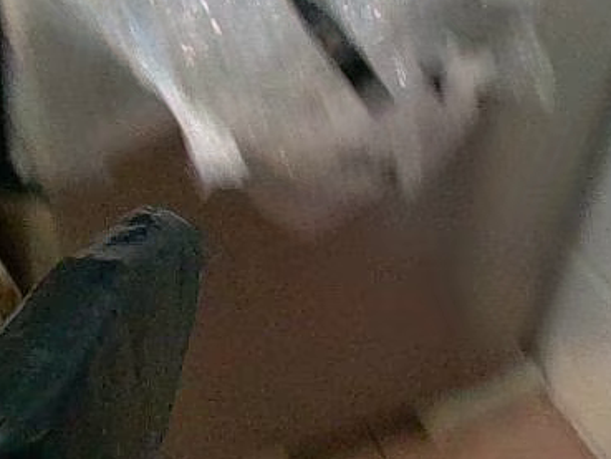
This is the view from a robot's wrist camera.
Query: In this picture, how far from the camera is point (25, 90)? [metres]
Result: roughly 0.449 metres
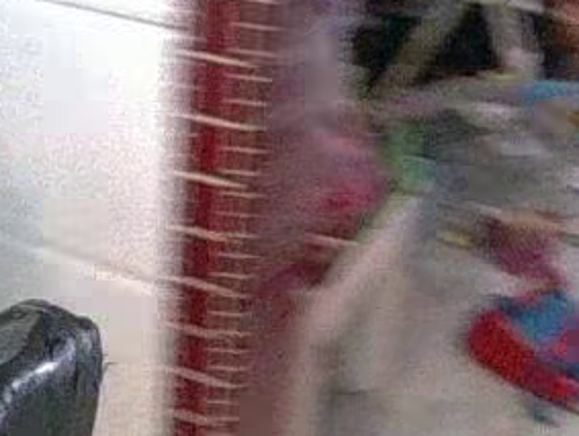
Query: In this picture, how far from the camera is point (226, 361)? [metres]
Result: roughly 0.773 metres
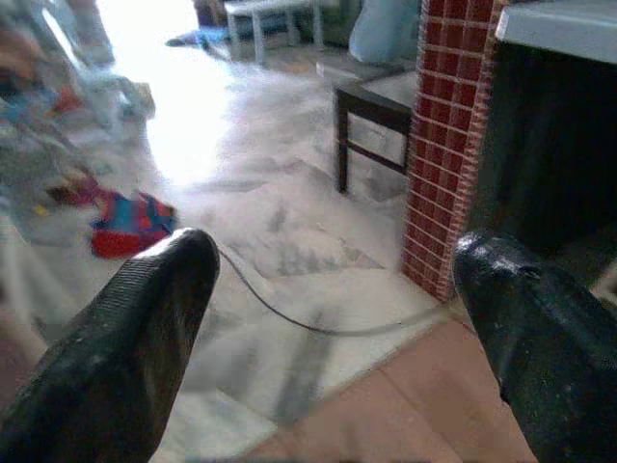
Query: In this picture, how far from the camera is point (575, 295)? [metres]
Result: roughly 0.067 metres
